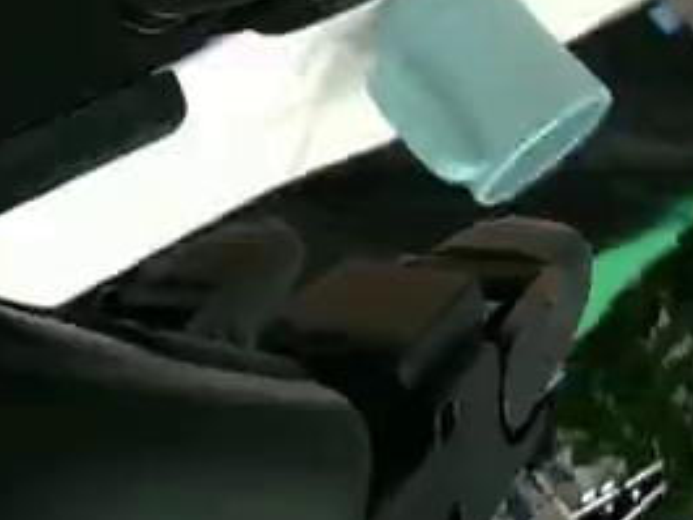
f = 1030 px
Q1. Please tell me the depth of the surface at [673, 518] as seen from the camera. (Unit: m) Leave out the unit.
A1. 4.823

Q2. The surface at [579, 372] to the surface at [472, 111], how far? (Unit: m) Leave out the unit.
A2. 4.114

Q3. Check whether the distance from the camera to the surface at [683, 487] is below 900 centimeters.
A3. Yes

